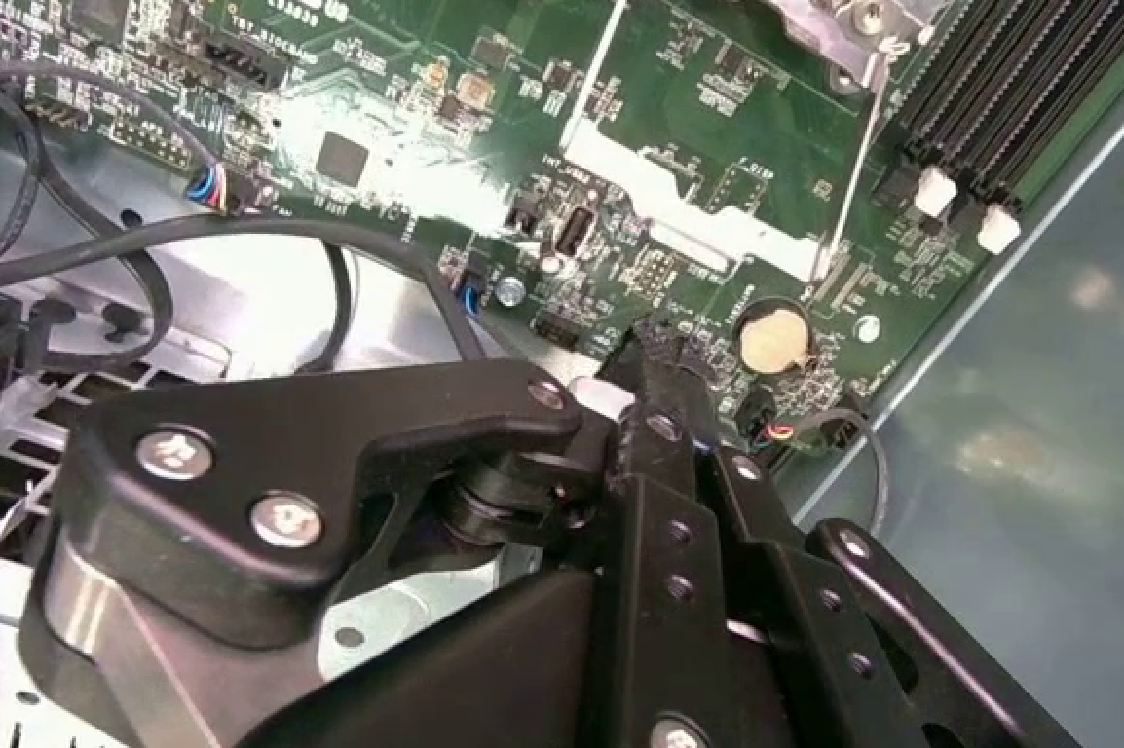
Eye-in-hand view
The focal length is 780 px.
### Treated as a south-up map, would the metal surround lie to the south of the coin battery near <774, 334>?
yes

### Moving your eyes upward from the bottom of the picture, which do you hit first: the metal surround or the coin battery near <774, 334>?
the coin battery

